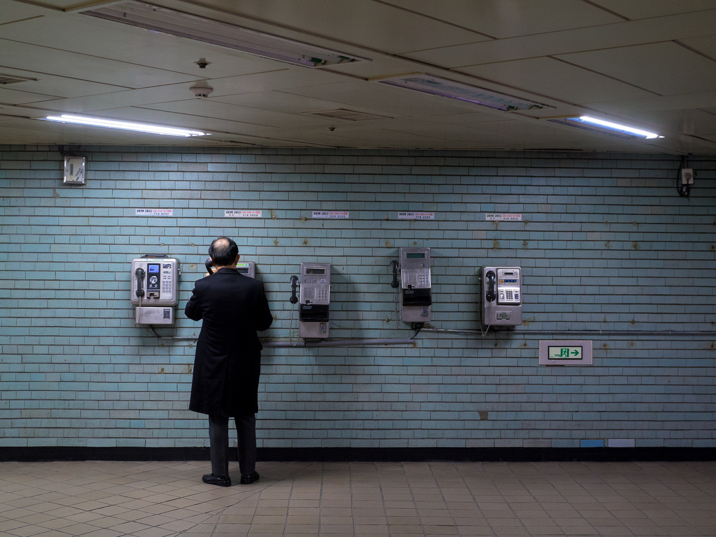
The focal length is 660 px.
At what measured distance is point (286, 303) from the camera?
689cm

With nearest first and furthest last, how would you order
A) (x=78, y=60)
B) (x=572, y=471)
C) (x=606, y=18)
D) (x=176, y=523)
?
(x=606, y=18)
(x=78, y=60)
(x=176, y=523)
(x=572, y=471)

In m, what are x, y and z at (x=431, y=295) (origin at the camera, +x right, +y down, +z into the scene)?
(0.75, 0.28, 6.78)

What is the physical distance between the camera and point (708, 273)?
7.14 meters

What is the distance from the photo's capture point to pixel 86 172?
683 centimetres

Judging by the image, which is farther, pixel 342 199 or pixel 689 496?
pixel 342 199

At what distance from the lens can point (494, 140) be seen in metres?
6.46

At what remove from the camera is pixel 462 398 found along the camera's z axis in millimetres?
6938

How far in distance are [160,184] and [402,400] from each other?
3383mm

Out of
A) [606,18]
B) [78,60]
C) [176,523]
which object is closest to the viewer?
[606,18]

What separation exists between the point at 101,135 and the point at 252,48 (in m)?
3.29

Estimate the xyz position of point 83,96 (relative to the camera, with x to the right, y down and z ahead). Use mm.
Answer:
(-1978, -1242, 4758)

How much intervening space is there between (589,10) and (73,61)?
9.42 feet

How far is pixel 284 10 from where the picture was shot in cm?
305

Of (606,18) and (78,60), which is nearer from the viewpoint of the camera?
(606,18)

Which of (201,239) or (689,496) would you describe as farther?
(201,239)

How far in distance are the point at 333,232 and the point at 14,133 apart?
3198mm

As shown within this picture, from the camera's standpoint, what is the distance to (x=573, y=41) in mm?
3420

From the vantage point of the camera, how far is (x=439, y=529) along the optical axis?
493cm

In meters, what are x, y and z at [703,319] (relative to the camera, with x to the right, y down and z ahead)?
(3.73, 0.55, 7.13)

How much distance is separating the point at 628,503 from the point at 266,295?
391 cm

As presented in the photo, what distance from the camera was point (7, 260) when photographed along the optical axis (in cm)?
678

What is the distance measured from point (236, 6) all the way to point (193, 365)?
14.4 feet
